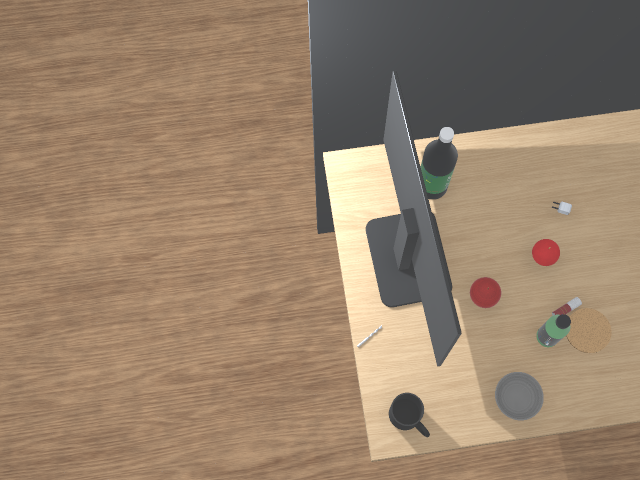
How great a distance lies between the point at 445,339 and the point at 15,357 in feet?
5.79

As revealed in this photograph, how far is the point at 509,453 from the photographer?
9.723 feet

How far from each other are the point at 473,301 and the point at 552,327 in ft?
0.64

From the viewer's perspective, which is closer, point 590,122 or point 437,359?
point 437,359

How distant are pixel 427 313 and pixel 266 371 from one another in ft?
3.73

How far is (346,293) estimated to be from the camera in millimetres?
2165

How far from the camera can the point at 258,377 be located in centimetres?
304.7

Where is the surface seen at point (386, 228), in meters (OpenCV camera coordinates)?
(0.158, -0.027, 2.203)

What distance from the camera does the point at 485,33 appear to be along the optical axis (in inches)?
80.09

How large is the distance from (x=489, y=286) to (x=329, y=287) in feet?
3.60

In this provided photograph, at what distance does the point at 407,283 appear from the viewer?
7.089ft

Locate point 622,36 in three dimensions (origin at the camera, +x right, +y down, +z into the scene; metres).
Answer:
(0.699, -0.470, 2.140)

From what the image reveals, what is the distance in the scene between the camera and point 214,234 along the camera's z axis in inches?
126.01

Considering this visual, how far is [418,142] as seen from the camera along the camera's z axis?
228.1 cm

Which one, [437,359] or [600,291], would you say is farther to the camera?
[600,291]

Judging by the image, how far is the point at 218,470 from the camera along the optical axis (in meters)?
2.96

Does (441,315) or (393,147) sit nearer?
(441,315)
